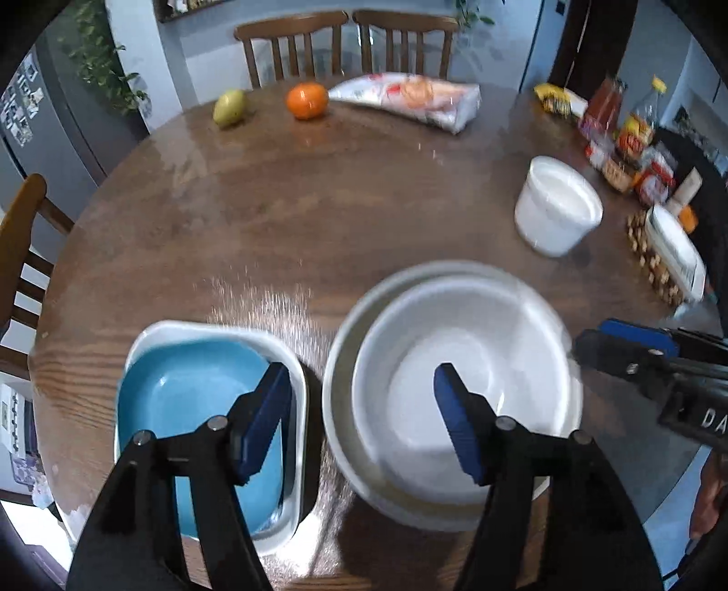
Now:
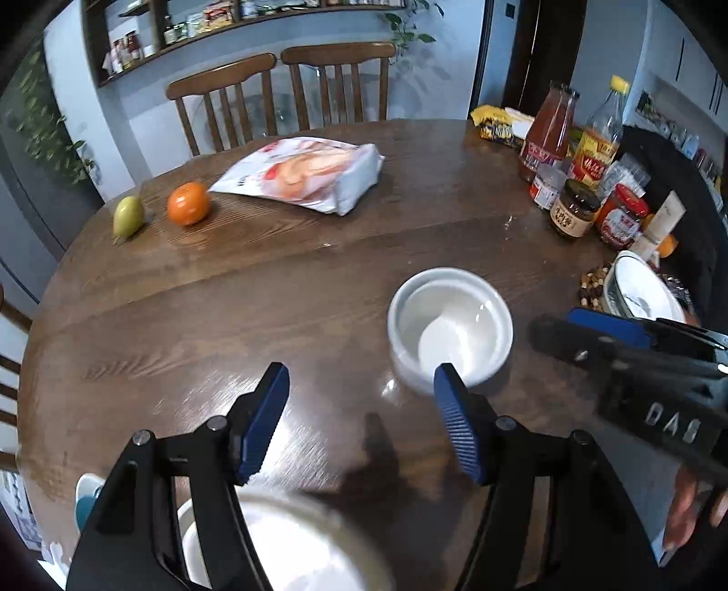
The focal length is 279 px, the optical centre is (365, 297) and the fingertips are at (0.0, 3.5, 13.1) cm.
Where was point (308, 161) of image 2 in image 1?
[428, 84]
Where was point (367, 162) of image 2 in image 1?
[474, 97]
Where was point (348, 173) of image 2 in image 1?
[465, 99]
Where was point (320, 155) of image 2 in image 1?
[436, 83]
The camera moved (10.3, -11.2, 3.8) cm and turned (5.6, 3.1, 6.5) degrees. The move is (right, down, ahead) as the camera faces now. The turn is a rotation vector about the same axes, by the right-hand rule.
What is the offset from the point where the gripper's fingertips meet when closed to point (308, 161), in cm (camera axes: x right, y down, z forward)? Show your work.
Match in image 1: (428, 84)
Lens distortion: too large to triangulate
Estimated depth ~ 29.0 cm
Right of the camera ~ -6.6 cm
Down from the camera ~ -15.8 cm
Offset = (right, down, depth) - fingertips = (-6.6, -15.8, 29.0) - (0.0, 3.5, 13.1) = (-6.6, -19.3, 15.9) cm
Between the fingers? no
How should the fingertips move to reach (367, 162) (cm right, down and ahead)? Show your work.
Match in image 1: (474, 97)
Lens distortion: too large to triangulate
Estimated depth ~ 29.1 cm
Right of the camera ~ 0.2 cm
Down from the camera ~ -15.4 cm
Offset = (right, down, depth) - fingertips = (0.2, -15.4, 29.1) - (0.0, 3.5, 13.1) = (0.2, -18.9, 16.0) cm
Between the fingers? no
